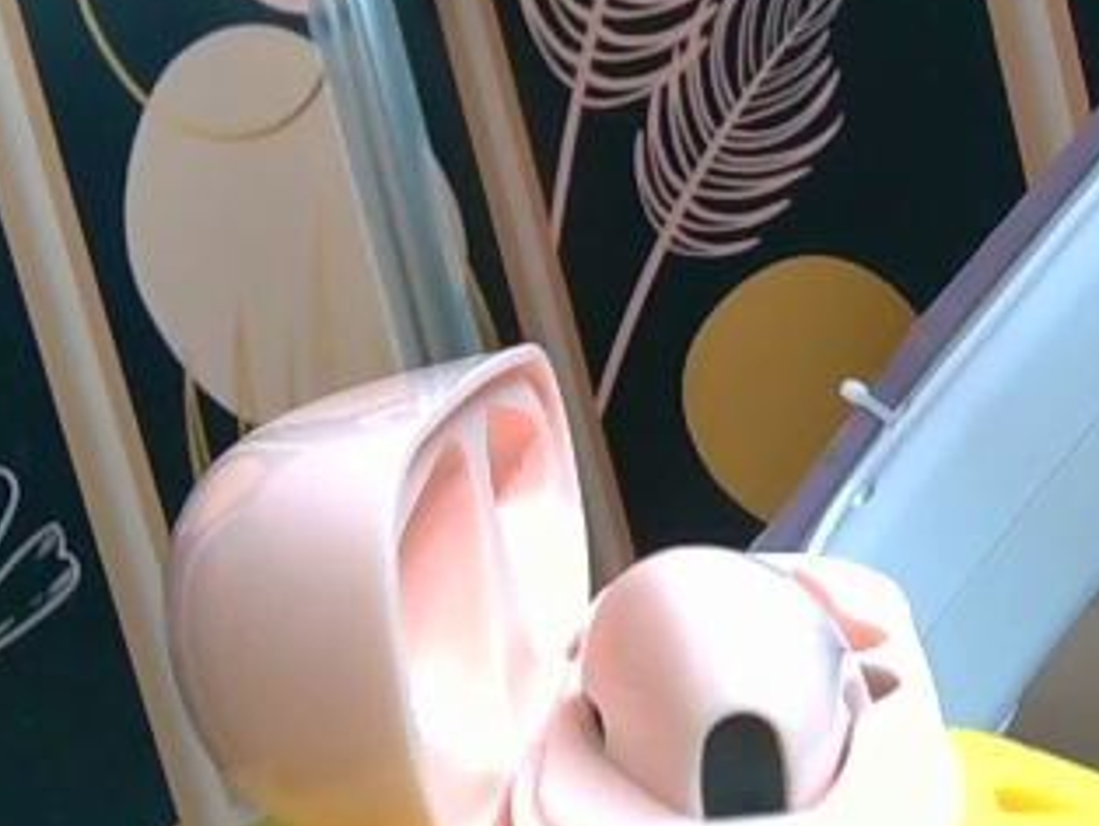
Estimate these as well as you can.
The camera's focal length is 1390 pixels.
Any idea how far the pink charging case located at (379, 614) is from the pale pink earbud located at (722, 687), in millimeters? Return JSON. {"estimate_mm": 16}
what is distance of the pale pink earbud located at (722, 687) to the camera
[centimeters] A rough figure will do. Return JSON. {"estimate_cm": 6}
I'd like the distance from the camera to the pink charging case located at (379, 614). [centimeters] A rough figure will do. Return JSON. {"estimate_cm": 6}
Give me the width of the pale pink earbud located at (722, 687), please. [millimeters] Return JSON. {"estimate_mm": 14}
